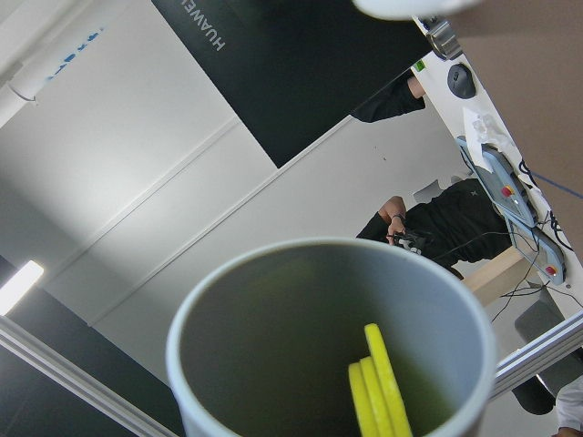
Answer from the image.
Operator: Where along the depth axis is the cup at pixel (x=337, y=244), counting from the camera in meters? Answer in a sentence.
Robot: The distance from the camera to the cup at pixel (x=337, y=244) comes out to 0.14 m.
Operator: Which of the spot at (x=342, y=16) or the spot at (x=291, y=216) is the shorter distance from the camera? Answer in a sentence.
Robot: Weighing the spot at (x=342, y=16) against the spot at (x=291, y=216) for camera distance, the nearer is the spot at (x=342, y=16).
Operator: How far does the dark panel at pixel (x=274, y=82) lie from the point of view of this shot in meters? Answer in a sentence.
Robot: The camera sees the dark panel at pixel (x=274, y=82) at a depth of 0.70 m.
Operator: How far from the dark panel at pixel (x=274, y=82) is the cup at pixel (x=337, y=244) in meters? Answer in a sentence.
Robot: The distance of the cup at pixel (x=337, y=244) from the dark panel at pixel (x=274, y=82) is about 0.61 m.
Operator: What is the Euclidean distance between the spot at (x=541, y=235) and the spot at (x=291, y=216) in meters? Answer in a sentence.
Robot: Between the spot at (x=541, y=235) and the spot at (x=291, y=216), the distance is 1.71 m.
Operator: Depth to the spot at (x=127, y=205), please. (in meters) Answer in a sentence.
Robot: The camera is separated from the spot at (x=127, y=205) by 2.69 m.
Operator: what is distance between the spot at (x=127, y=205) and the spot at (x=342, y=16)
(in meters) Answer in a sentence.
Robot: distance from the spot at (x=127, y=205) to the spot at (x=342, y=16) is roughly 2.32 m
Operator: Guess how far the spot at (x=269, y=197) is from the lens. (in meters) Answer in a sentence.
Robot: The distance from the camera to the spot at (x=269, y=197) comes out to 2.74 m.
